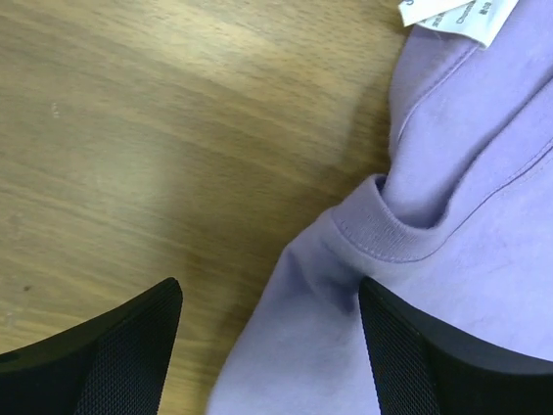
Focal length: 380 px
Input: Suppose someone pokes the white label seen at 478,20 so it slides left in the picture; does it go away from the centre or toward the centre of the frame?
Output: toward the centre
Input: To find the lavender cloth seen at 475,230 in a copy of this photo rotated 180 degrees, should you look on the right or left?
Output: left
